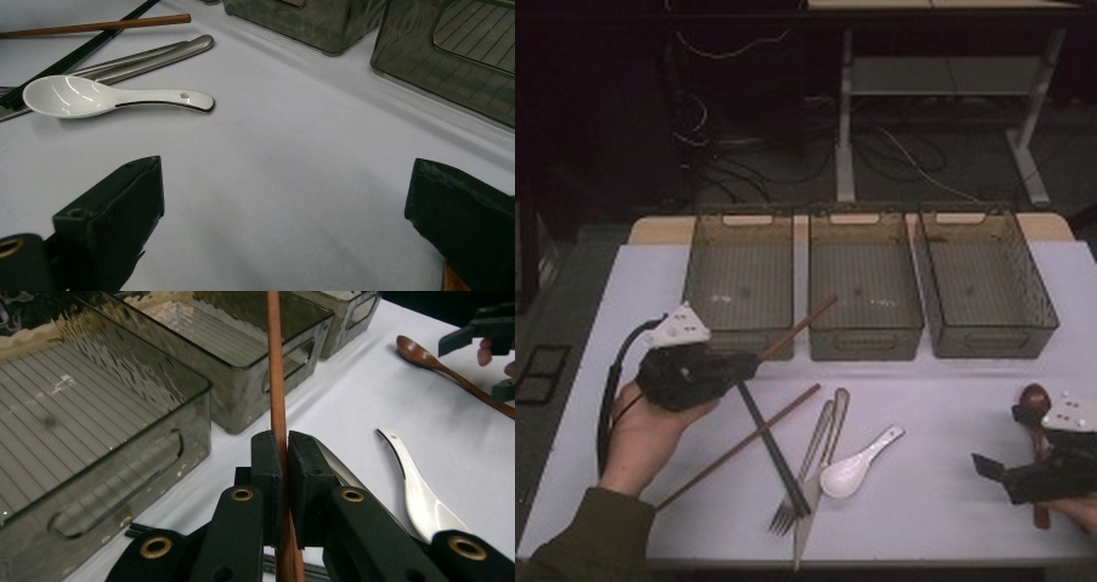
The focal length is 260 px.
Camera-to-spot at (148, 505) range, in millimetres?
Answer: ~192 millimetres.
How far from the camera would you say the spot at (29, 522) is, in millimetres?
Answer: ~116 millimetres.
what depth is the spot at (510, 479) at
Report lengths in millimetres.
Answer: ~255 millimetres.
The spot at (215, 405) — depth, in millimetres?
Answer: ~236 millimetres.
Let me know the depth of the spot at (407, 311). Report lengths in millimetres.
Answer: ~501 millimetres.
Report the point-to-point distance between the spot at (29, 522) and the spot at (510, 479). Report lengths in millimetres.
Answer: ~375 millimetres.
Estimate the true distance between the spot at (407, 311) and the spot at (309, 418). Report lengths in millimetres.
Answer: ~393 millimetres.
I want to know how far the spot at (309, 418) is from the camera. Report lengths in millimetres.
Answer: ~277 millimetres.
